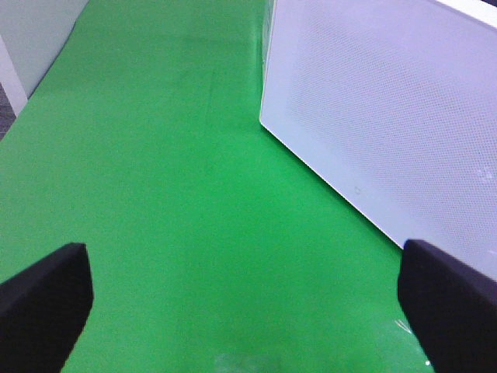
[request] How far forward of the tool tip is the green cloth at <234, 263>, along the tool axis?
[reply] I'd say 0.24 meters.
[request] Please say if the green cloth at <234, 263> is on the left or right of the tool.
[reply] Looks like left.
